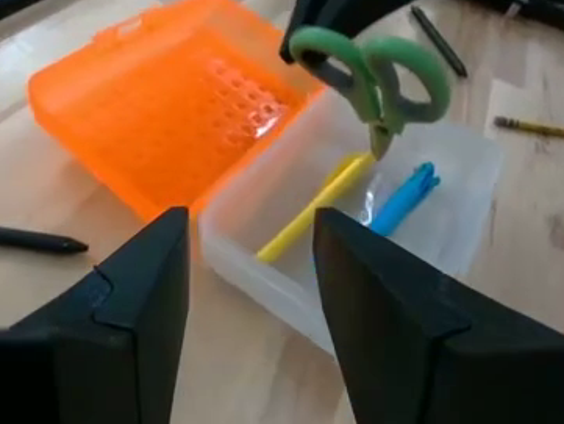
the green-handled scissors left-right relation to gripper:
right
depth reading for the orange lid:
0.374 metres
jaw tip to the blue pen distance:
0.265 metres
the orange lid horizontal side vs hand:
left
forward fingertip travel left to the green-handled scissors:
0.131 metres
the green-handled scissors vert. offset from the gripper axis, wrist cam:
up by 0.004 metres
